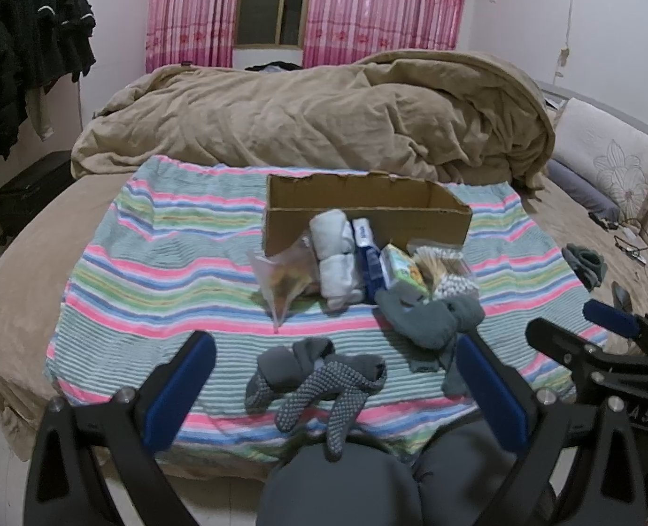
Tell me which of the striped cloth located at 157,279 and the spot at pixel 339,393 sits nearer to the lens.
The spot at pixel 339,393.
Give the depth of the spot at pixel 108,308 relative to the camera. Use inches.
Roughly 10.0 in from the viewpoint.
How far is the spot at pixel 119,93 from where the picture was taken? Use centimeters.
The camera is 51.2 cm from the spot at pixel 119,93.
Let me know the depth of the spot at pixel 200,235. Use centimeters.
It's roughly 36.6 cm from the lens.
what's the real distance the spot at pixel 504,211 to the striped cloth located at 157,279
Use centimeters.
63.0 cm or so.
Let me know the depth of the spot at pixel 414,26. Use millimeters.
2000 mm, roughly.
